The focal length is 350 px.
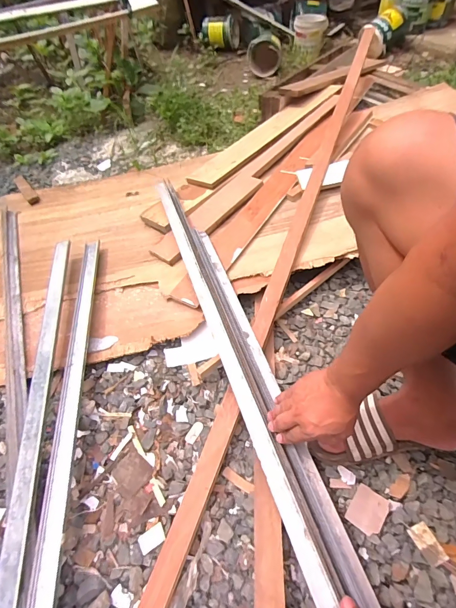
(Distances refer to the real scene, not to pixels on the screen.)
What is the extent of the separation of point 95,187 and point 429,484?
122.0 centimetres

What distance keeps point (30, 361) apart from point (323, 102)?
1.230m

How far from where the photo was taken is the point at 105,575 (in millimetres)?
520

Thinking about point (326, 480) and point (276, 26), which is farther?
point (276, 26)

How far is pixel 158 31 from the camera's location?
2175 millimetres

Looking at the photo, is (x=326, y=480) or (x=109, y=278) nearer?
(x=326, y=480)

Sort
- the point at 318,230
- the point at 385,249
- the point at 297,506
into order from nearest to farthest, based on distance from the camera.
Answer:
the point at 385,249 → the point at 297,506 → the point at 318,230

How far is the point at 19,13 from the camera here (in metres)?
1.160

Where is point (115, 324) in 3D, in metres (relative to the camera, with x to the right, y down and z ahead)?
(-0.262, 0.048, 0.809)

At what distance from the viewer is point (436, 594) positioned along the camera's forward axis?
0.475 metres

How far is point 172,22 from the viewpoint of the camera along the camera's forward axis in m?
2.159

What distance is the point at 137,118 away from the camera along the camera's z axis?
148.7 cm

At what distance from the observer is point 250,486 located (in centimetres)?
58.5

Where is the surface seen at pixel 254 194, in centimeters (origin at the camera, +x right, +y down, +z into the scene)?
(7.5, -31.3, 98.6)

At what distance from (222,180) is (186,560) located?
2.990 feet

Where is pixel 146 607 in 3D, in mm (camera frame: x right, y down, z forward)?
(-113, 420, 478)

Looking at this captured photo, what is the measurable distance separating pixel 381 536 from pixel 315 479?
12.8 centimetres

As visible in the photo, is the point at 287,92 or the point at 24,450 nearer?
the point at 24,450

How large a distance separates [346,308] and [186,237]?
0.417 metres

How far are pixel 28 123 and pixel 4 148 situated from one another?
13.8 centimetres

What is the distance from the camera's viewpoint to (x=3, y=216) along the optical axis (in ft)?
3.554

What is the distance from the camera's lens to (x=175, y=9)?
2112mm

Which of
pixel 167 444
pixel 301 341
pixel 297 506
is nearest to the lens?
pixel 297 506
